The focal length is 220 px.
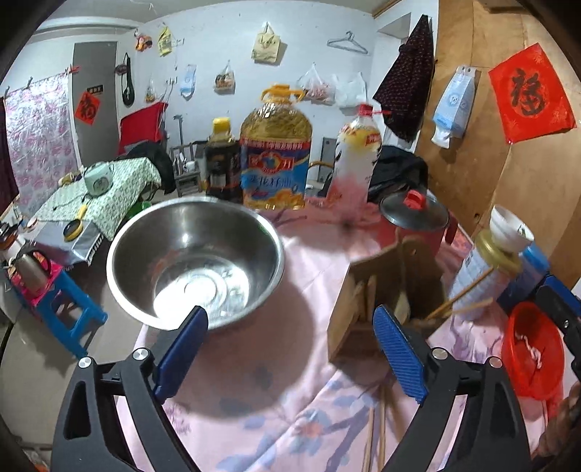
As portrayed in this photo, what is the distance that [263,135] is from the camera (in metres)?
0.426

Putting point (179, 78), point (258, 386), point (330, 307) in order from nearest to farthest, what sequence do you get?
point (258, 386) < point (330, 307) < point (179, 78)

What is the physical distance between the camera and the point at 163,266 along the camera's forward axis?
0.373 meters

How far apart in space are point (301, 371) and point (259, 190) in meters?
0.387

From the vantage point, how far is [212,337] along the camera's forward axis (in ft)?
1.034

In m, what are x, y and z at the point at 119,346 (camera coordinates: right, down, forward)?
(-0.967, 0.555, 0.883)

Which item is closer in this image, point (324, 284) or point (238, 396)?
point (238, 396)

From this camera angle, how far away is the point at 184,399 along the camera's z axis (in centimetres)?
23.2

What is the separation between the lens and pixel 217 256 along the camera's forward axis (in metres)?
0.428

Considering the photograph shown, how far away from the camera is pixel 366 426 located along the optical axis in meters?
0.226

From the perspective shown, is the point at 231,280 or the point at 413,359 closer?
the point at 413,359

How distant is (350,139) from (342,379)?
456 millimetres

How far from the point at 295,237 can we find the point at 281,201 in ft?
0.303

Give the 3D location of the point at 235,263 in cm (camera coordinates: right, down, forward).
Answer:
(-10.9, 3.2, 42.5)

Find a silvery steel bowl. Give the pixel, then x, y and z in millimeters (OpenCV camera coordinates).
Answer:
(196, 260), at (-190, 26, 418)

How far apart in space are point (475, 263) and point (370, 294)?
340mm

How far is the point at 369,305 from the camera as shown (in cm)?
19.8

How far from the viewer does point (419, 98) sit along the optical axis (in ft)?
2.799
